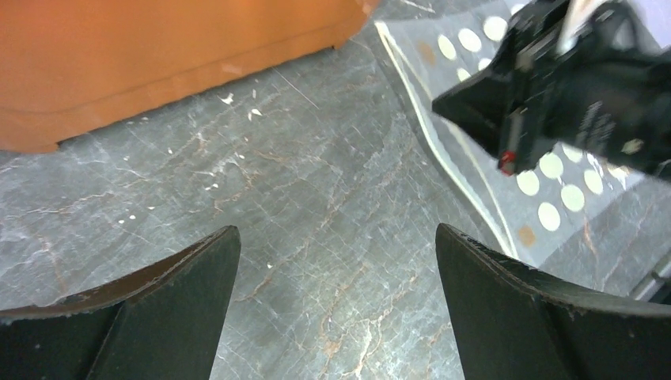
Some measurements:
> Depth to the dotted sheet @ [536, 206], please. A rough figure will do. Write numbers in words.
three hundred forty-nine millimetres
> How far laterally do the gripper fingers have to travel to be aligned with the dotted sheet @ [536, 206]? A rough figure will do. Write numbers in words.
right: two hundred four millimetres
